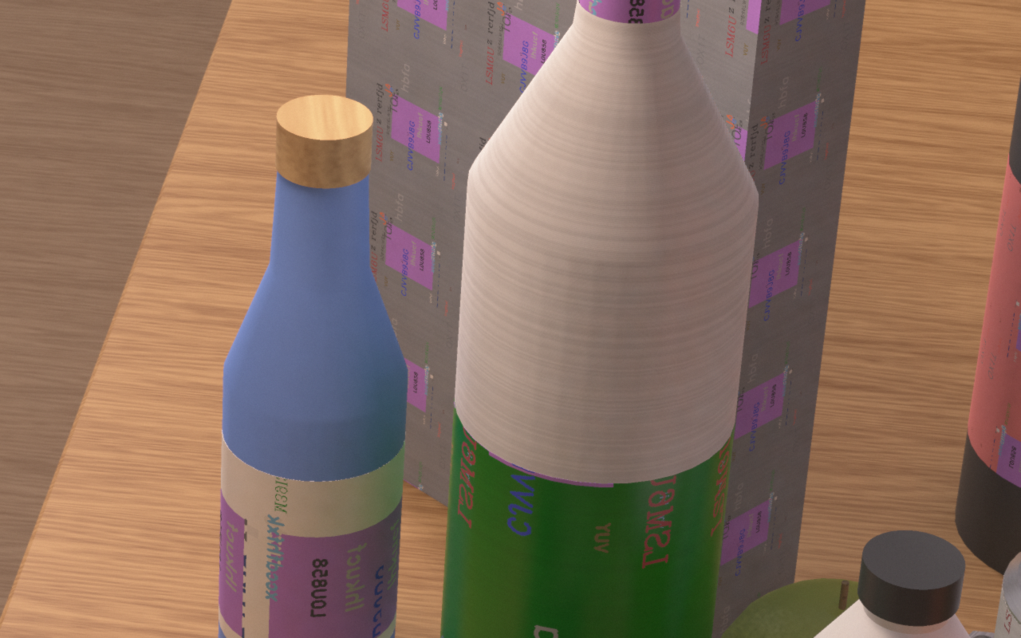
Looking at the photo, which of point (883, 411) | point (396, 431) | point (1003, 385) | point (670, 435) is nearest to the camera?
point (670, 435)

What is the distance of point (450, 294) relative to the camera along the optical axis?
1.26 m

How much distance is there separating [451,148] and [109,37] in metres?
2.10

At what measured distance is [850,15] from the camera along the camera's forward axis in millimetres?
1139

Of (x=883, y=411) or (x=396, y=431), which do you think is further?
(x=883, y=411)

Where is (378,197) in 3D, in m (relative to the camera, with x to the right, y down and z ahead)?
(-0.048, -0.045, 1.273)

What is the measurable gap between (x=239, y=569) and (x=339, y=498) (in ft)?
0.16

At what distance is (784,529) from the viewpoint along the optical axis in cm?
124.3

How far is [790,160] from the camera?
1148 mm

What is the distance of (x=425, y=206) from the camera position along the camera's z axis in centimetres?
125.5

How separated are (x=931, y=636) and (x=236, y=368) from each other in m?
0.25

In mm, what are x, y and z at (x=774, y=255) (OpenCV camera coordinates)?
(89, -21, 1165)

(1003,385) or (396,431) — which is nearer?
(396,431)

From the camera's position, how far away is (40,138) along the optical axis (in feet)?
10.23

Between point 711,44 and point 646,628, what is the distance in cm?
19.1

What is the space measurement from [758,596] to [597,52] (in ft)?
1.01

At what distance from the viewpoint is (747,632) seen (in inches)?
44.75

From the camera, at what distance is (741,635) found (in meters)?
1.14

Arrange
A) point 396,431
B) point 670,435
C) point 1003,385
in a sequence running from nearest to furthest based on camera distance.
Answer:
1. point 670,435
2. point 396,431
3. point 1003,385

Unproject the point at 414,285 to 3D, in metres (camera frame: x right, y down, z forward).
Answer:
(-0.035, -0.012, 1.275)

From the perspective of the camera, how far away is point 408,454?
4.304 feet

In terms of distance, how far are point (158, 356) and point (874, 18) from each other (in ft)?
1.54

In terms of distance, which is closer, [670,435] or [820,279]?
[670,435]
